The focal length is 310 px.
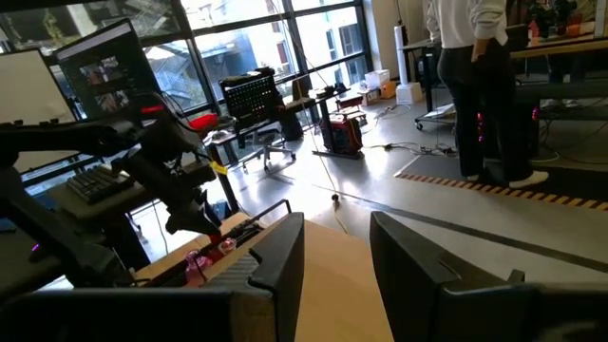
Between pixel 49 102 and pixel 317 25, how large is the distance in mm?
3607

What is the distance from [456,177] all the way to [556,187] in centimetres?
64.9

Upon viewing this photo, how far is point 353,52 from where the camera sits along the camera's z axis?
17.612 ft

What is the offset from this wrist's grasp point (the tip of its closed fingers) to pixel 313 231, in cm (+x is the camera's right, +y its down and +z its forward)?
(-0.6, 8.8, 43.4)

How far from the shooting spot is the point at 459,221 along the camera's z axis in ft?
6.600

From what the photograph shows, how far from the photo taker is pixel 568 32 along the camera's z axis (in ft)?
7.602

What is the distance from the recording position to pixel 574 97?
2196mm

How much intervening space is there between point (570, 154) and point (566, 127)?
586 millimetres

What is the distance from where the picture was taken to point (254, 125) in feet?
8.035

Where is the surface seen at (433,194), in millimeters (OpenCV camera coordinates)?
(954, 183, 2375)

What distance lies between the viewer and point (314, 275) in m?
0.439

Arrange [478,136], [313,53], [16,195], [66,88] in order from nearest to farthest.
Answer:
[16,195]
[478,136]
[66,88]
[313,53]

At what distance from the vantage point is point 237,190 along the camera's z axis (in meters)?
3.350

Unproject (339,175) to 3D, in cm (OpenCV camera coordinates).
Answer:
(29.4, 4.6, 308.8)

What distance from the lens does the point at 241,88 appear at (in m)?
2.323

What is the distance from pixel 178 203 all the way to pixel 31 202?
0.939 feet

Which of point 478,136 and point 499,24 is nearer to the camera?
point 499,24

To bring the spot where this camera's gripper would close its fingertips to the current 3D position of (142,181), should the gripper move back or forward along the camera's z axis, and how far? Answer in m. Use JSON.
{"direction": "forward", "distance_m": 0.415}

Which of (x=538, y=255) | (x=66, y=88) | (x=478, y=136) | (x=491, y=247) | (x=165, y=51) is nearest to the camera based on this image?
(x=538, y=255)

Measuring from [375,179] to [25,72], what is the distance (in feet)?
9.980

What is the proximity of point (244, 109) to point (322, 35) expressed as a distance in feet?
10.111

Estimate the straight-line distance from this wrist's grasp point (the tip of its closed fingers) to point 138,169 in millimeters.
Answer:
503

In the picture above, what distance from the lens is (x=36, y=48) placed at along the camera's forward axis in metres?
2.514

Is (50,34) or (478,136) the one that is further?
(50,34)

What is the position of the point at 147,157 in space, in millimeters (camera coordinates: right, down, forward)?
(-275, -23, 519)

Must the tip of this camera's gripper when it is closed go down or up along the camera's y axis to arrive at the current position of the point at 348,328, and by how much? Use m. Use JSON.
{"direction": "down", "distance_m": 0.160}
